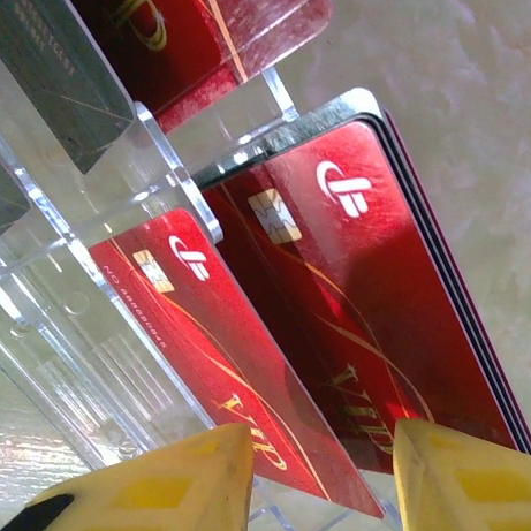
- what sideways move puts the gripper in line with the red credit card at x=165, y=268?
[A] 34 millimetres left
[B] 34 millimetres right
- A
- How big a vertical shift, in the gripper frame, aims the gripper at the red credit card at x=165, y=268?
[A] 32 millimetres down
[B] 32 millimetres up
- B
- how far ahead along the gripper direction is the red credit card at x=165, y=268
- 17 millimetres.
